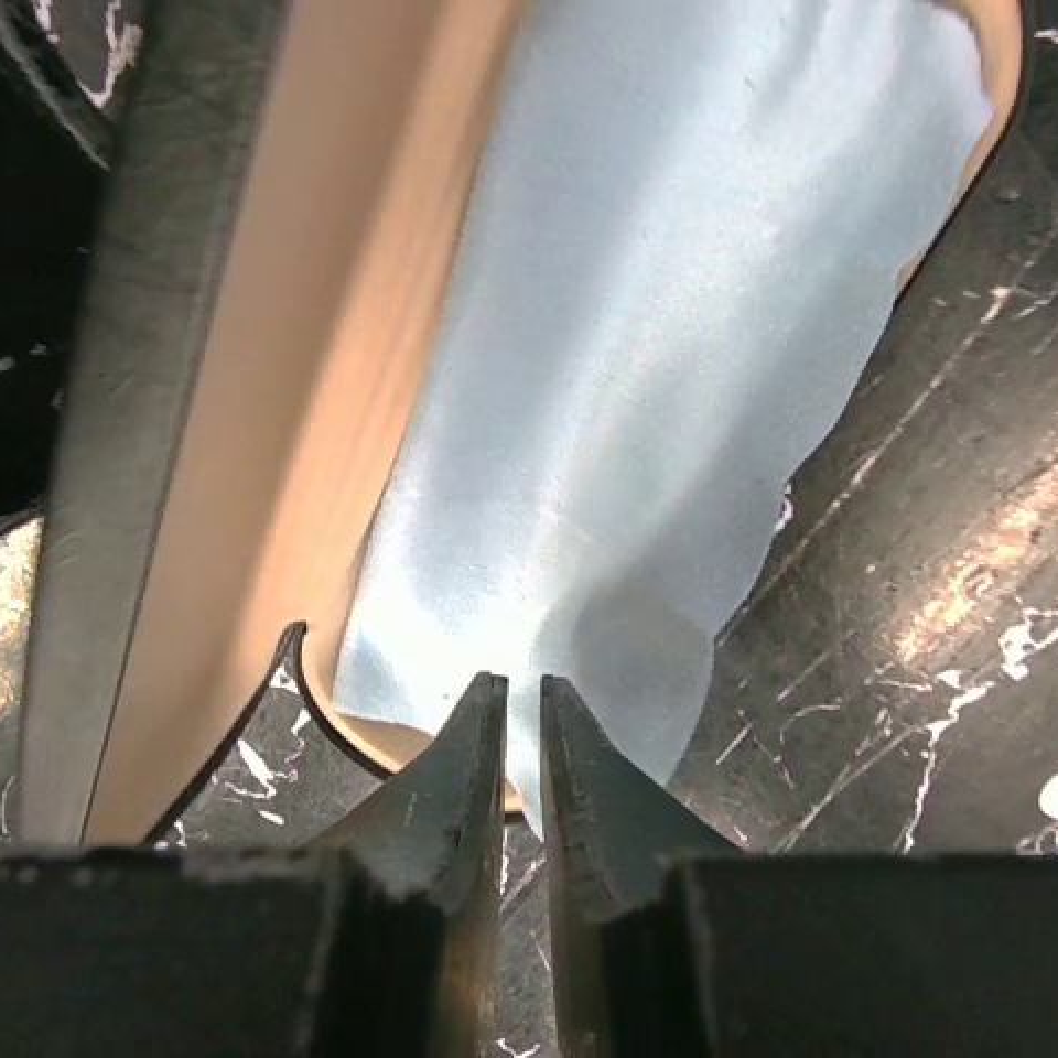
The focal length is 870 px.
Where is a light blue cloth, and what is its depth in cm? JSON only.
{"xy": [715, 177], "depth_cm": 12.5}
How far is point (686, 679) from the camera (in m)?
0.166
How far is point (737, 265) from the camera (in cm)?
13.0
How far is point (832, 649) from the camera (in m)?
0.157
